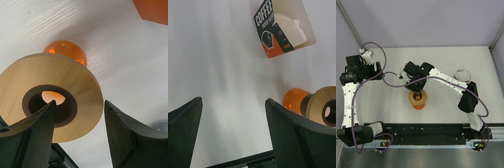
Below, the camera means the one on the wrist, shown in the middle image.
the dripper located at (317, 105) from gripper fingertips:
0.231 metres.
